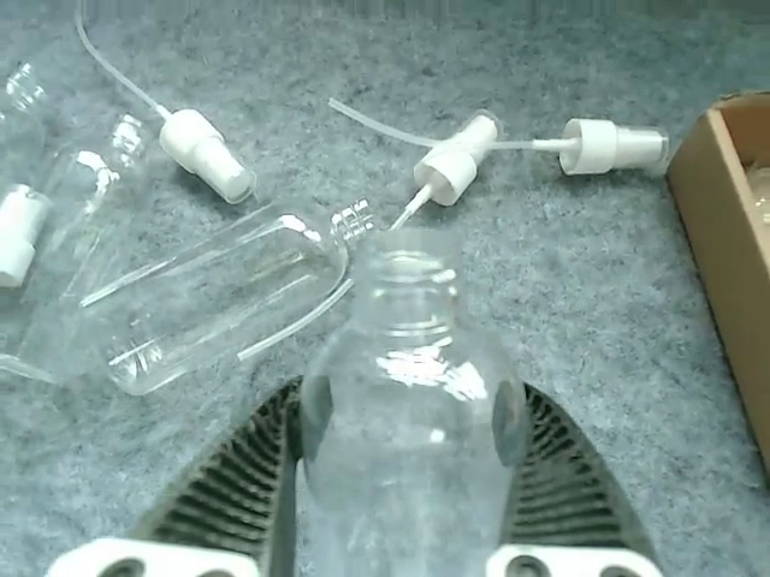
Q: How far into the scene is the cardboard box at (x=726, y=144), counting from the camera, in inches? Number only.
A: 8.0
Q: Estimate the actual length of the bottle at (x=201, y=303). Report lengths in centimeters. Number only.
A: 12.6
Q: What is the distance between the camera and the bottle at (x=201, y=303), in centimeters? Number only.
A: 22.9
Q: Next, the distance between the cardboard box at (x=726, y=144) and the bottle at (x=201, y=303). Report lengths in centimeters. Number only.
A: 21.6
